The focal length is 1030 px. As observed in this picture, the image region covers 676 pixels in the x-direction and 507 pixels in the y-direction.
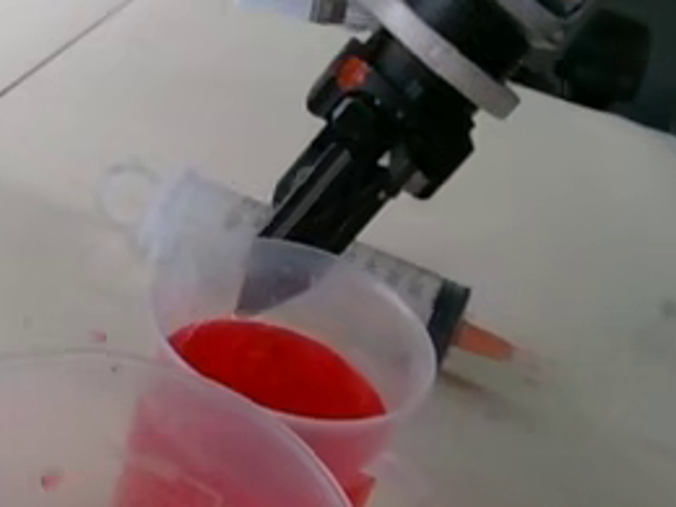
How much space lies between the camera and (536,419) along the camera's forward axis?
402mm

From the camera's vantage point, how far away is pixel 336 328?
0.294 m

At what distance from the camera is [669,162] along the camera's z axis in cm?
71.9

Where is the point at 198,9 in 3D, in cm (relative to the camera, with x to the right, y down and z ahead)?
(-10.1, -17.5, 73.5)

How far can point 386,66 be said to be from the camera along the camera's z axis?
35.4 centimetres

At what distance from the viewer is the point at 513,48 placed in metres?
0.361

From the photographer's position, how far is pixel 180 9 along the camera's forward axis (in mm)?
717

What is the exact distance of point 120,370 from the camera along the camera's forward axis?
20.4 cm

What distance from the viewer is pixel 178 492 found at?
213mm

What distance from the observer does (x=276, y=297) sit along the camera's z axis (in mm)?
296

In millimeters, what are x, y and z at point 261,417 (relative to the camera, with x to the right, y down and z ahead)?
(-15, 32, 201)

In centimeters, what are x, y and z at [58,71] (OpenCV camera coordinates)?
(-14.9, -9.7, 53.7)
